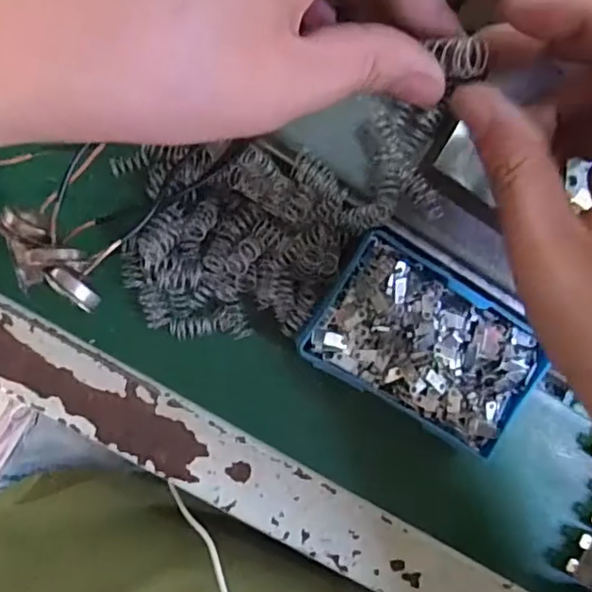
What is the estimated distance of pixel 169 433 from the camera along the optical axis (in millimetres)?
303

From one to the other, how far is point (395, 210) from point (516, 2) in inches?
4.87

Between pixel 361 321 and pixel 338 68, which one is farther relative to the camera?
pixel 361 321

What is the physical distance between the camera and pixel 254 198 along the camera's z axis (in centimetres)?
28.2

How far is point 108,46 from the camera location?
0.413ft

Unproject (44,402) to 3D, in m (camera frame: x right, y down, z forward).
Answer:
(-0.123, 0.052, 0.296)

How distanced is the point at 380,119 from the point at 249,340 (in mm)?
126

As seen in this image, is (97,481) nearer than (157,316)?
No

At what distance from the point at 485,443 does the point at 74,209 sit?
23.5cm

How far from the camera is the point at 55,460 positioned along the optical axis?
404mm

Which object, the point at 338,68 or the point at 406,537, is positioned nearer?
the point at 338,68

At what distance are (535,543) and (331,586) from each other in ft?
0.390

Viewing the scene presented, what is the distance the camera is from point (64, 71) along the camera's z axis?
0.129 metres

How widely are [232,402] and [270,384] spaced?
0.072 ft

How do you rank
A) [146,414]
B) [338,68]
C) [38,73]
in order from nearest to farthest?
[38,73] < [338,68] < [146,414]

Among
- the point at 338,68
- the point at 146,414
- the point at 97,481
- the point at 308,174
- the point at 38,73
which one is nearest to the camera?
the point at 38,73

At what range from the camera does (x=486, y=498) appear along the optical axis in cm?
34.8

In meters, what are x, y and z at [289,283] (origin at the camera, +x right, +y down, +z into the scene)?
(-0.003, -0.006, 0.292)

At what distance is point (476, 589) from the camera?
12.95 inches

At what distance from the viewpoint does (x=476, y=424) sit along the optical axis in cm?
30.2

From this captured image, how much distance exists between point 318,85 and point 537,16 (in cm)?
6.0

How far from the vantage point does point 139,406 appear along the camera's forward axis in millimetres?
300

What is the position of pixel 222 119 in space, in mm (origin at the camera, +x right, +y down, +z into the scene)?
(-18, -43, 146)
